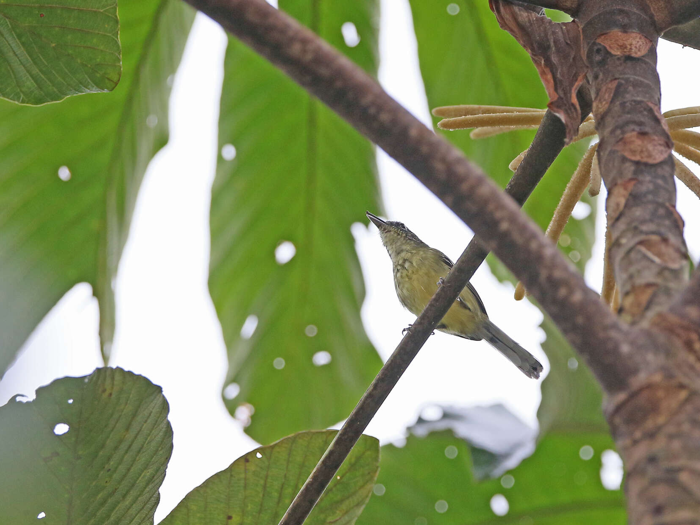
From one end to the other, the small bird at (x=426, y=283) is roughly 11.0 centimeters.
